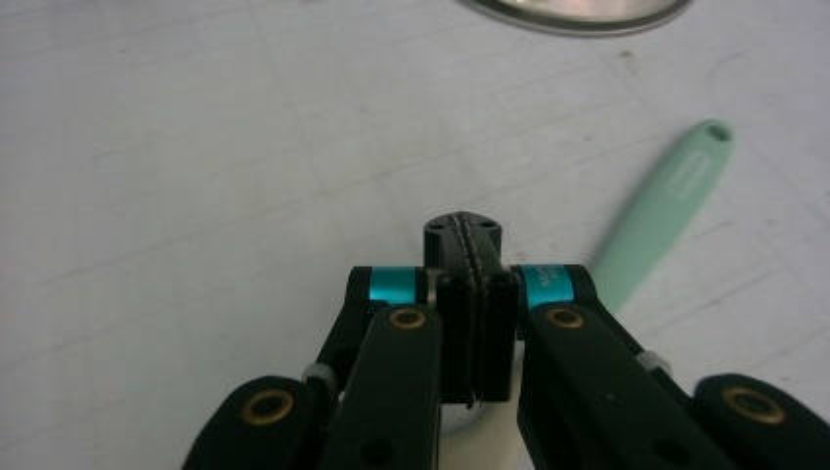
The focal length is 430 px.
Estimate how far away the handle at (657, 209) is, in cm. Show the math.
True size ≈ 2.0 cm
Edge pixels: (632, 191), (682, 228)
Size in pixels = √((682 − 632)² + (228 − 191)²) = 62 px
Distance = focal length × true size / size in pixels = 430 × 2.0 / 62 = 13.9 cm
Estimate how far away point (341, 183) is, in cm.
13.8
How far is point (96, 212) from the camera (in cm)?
12.7
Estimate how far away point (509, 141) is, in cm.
15.1
